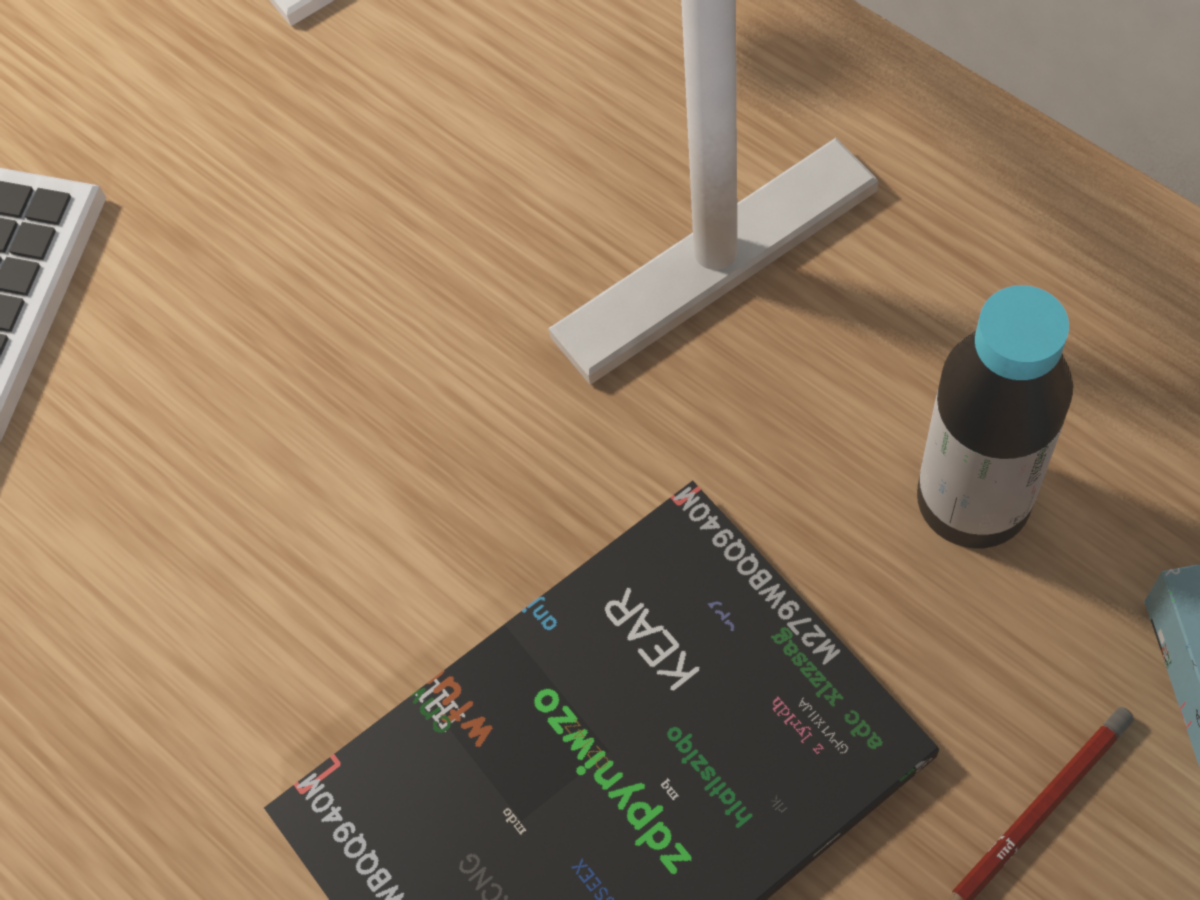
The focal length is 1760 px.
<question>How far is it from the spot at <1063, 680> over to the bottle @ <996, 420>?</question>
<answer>12.9 cm.</answer>
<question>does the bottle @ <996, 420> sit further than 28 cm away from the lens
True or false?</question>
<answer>True.</answer>
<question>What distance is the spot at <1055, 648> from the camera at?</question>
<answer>69.6 cm.</answer>
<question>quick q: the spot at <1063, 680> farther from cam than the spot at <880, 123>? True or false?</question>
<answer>False.</answer>
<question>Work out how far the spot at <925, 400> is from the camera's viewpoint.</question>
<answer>74.8 cm.</answer>
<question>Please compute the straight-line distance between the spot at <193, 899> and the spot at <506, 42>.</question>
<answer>42.1 cm.</answer>
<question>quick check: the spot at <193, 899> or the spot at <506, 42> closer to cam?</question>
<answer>The spot at <193, 899>.</answer>
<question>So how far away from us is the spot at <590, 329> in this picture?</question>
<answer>76.1 cm.</answer>
